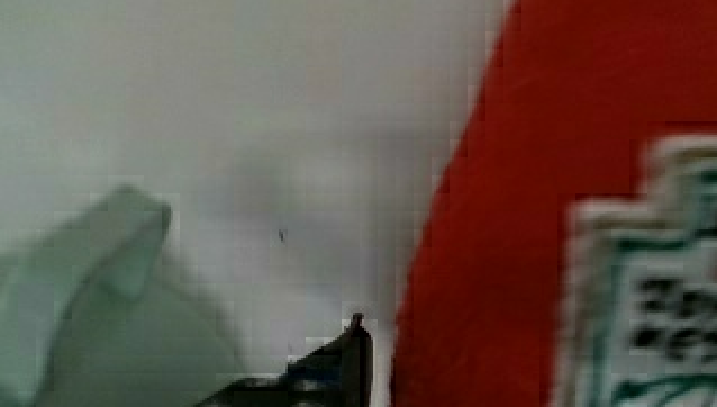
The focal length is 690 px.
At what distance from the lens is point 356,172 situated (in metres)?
0.19

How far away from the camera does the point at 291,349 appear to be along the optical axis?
19.8cm

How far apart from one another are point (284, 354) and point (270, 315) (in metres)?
0.01

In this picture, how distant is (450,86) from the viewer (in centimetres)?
18.2

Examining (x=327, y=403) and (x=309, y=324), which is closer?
(x=327, y=403)

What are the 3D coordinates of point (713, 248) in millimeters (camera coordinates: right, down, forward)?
(69, 9, 132)

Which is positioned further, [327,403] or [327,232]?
[327,232]

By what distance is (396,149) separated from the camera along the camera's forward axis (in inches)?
7.31

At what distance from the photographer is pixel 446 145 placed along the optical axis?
184mm

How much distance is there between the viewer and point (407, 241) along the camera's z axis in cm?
18.9

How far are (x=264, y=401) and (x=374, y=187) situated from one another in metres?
0.08

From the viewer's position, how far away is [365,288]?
0.633ft

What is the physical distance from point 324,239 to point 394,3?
0.07 meters

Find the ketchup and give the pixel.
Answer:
(607, 239)

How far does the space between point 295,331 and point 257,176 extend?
0.04 m

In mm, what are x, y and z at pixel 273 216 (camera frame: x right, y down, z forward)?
(-23, 4, 191)

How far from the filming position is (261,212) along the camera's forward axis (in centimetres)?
19.1
